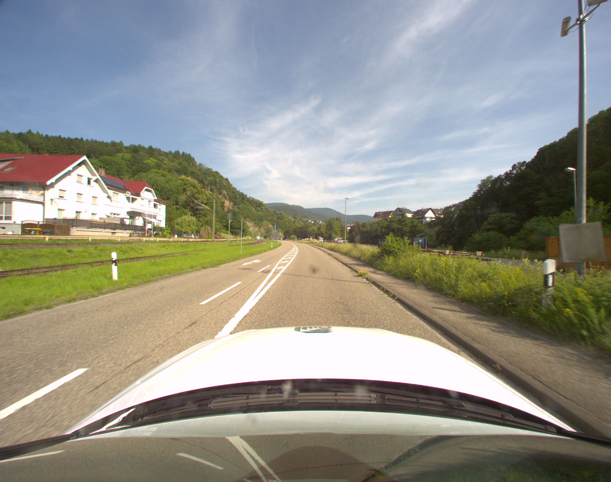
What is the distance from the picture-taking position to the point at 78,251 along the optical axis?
15320mm

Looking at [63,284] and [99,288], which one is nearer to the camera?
[99,288]

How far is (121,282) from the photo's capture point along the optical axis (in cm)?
804

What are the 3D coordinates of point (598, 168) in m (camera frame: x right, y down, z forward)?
(80.42, -19.67, 63.70)

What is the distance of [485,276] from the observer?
5544 mm

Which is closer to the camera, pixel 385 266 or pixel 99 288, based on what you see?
pixel 99 288

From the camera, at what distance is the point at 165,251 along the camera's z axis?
23180 millimetres

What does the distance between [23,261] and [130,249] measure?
26.3ft

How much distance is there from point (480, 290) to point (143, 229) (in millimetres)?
51581

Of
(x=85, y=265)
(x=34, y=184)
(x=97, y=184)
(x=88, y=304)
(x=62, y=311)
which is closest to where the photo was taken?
(x=62, y=311)

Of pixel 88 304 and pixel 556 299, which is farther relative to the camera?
pixel 88 304

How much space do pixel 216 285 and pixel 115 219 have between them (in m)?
40.5

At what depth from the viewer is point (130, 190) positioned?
4374 cm

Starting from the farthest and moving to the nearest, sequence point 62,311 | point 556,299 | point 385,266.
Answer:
point 385,266 > point 62,311 > point 556,299

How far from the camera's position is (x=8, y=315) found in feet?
15.9

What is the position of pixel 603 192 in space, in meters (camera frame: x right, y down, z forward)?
(73.51, -11.59, 57.16)

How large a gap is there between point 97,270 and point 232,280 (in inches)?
247

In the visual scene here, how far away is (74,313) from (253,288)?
4190mm

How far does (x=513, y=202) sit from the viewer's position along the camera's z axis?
7862 centimetres

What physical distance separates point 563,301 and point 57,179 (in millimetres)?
46912

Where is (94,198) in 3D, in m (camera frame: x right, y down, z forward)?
(-33.86, -6.48, 35.96)

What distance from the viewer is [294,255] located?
24478 millimetres

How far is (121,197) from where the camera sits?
41.1 meters
